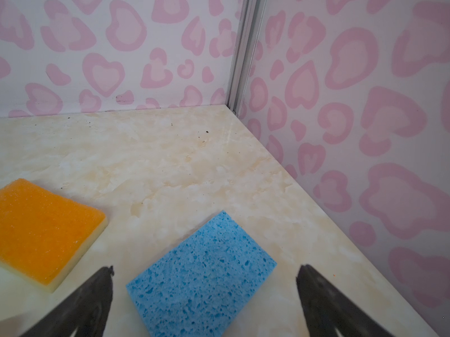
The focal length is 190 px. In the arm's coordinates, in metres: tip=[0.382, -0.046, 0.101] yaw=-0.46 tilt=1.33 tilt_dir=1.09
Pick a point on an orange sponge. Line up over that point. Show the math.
Orange sponge: at (29, 228)
Going straight down, the gripper lands at: (194, 322)
Error right in the image ~ -0.156 m
Error up in the image ~ 0.062 m
Image right, in the arm's axes = (cos(yaw), sin(yaw)) = (cos(-0.46), sin(-0.46)) = (0.896, -0.444)
Image up, in the arm's axes = (-sin(yaw), cos(yaw)) = (0.444, 0.896)
Move = error right * image right + error up * image up = -0.156 * (0.896, -0.444) + 0.062 * (0.444, 0.896) = (-0.112, 0.125) m
New position = tip + move = (0.382, -0.046) + (-0.112, 0.125) = (0.270, 0.079) m
Length of the move = sqrt((-0.112)**2 + 0.125**2) = 0.168 m
Lined up before moving (within 0.02 m)? 0.168 >= 0.02, so no
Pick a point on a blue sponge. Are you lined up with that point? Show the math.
Blue sponge: at (190, 294)
Going straight down, the gripper lands at: (194, 322)
Error right in the image ~ -0.004 m
Error up in the image ~ 0.018 m
Image right, in the arm's axes = (cos(yaw), sin(yaw)) = (cos(-0.46), sin(-0.46)) = (0.896, -0.444)
Image up, in the arm's axes = (-sin(yaw), cos(yaw)) = (0.444, 0.896)
Move = error right * image right + error up * image up = -0.004 * (0.896, -0.444) + 0.018 * (0.444, 0.896) = (0.004, 0.018) m
New position = tip + move = (0.382, -0.046) + (0.004, 0.018) = (0.386, -0.028) m
Length of the move = sqrt(0.004**2 + 0.018**2) = 0.018 m
Lined up (within 0.02 m)? 0.018 < 0.02, so yes
